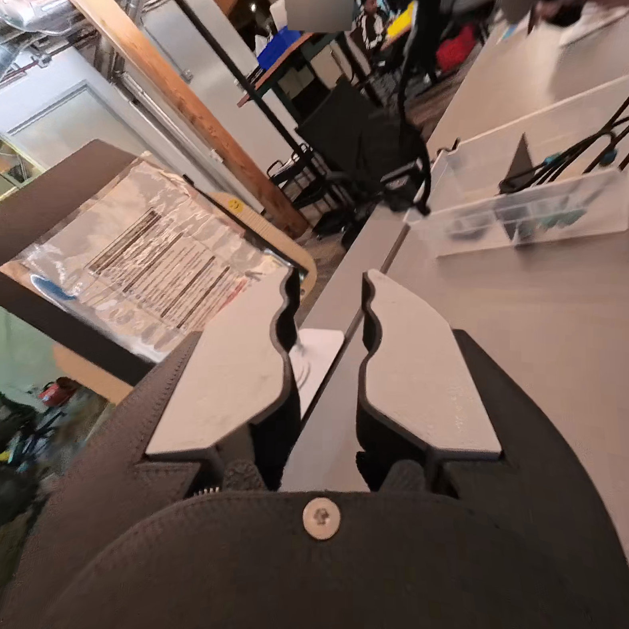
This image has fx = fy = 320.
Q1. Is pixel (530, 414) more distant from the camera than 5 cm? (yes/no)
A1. yes

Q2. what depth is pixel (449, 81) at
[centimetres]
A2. 355.1 cm

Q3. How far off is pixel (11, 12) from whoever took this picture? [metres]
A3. 2.184 m

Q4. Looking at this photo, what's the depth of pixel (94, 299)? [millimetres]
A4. 434 mm

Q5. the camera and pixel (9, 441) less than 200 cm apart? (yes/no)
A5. no

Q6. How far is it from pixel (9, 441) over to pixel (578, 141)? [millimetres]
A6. 6231 mm

